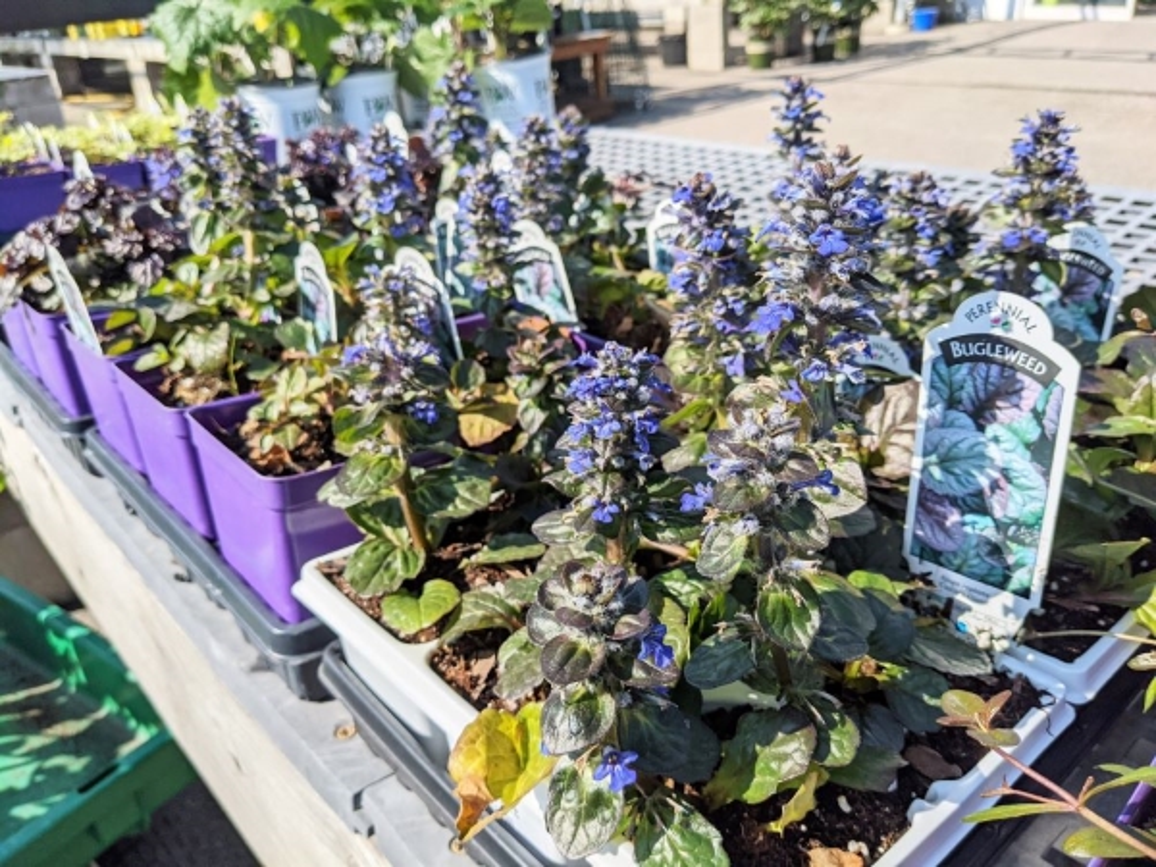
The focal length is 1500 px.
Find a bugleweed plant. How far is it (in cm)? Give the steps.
Pixel: (390, 457)
Edges: (390, 272), (409, 634)
Size in the image = sqrt((409 - 390)^2 + (634 - 272)^2) = 362 px
Actual size: about 13.2 cm
Distance from the camera = focal length * actual size / size in the image = 1500 * 13.2 / 362 = 54.7 cm
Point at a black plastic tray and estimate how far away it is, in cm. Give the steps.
Pixel: (222, 580)
Edges: (85, 434), (328, 696)
Size in the image = sqrt((328 - 85)^2 + (696 - 434)^2) = 357 px
Actual size: about 14.6 cm
Distance from the camera = focal length * actual size / size in the image = 1500 * 14.6 / 357 = 61.3 cm
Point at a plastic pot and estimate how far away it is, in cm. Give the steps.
Pixel: (264, 511)
Edges: (203, 407), (311, 615)
Size in the image = sqrt((311 - 203)^2 + (615 - 407)^2) = 234 px
Actual size: about 9.2 cm
Distance from the camera = focal length * actual size / size in the image = 1500 * 9.2 / 234 = 59.0 cm
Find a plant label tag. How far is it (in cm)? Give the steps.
Pixel: (989, 461)
Edges: (977, 630), (1000, 295)
Size in the image = sqrt((1000 - 977)^2 + (630 - 295)^2) = 336 px
Actual size: about 11.2 cm
Distance from the camera = focal length * actual size / size in the image = 1500 * 11.2 / 336 = 50.0 cm
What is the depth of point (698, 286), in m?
0.552
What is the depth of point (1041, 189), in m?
0.604
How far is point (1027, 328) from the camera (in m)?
0.481
